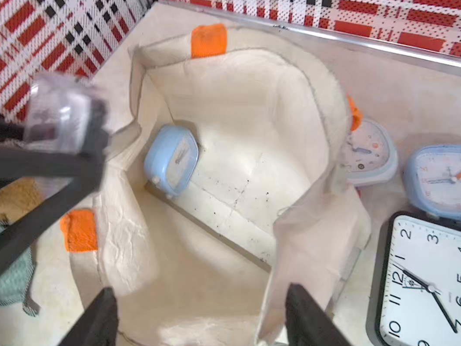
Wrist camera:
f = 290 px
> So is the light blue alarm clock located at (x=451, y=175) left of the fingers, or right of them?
right
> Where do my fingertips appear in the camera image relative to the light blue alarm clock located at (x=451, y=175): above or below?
below
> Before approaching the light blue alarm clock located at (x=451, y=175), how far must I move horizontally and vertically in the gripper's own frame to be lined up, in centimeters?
right by 32.3cm, then down by 11.4cm
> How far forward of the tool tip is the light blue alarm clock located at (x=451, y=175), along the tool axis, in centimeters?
25.4cm
